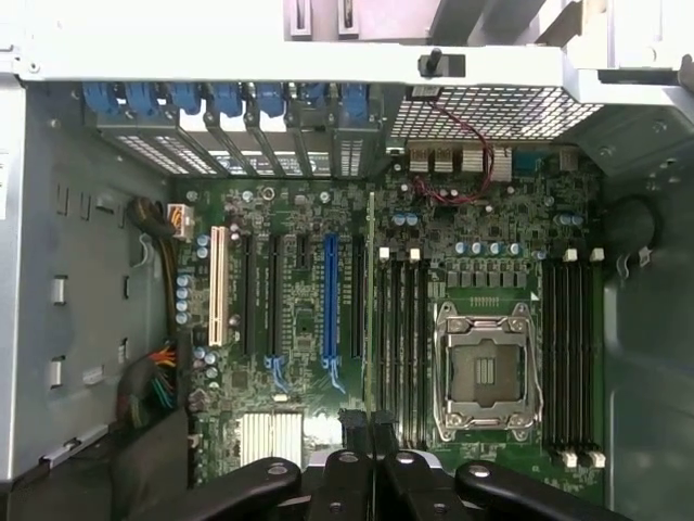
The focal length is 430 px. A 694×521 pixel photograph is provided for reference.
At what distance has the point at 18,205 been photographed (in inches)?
6.88

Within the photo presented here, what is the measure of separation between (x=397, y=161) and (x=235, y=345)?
183mm

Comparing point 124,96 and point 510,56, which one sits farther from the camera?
point 124,96

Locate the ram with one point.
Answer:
[370, 304]

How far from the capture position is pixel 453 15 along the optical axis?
305mm

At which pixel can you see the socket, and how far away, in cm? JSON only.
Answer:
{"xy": [482, 370], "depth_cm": 31.7}

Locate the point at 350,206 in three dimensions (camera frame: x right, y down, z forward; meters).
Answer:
(0.004, -0.044, 0.324)

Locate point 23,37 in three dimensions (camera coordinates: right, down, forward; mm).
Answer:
(-134, -94, 175)

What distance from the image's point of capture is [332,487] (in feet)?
0.28

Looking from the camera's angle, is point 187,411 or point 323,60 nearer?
point 323,60

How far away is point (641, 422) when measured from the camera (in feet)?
0.94

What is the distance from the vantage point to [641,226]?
0.28m

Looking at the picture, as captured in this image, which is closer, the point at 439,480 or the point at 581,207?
the point at 439,480

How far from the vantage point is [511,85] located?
0.575 ft

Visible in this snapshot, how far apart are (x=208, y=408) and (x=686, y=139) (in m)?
0.34

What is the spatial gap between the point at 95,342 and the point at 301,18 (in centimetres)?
27.2

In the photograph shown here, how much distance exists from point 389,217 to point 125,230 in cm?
18.0

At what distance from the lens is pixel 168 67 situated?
0.17 meters

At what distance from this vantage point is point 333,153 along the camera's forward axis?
256 mm
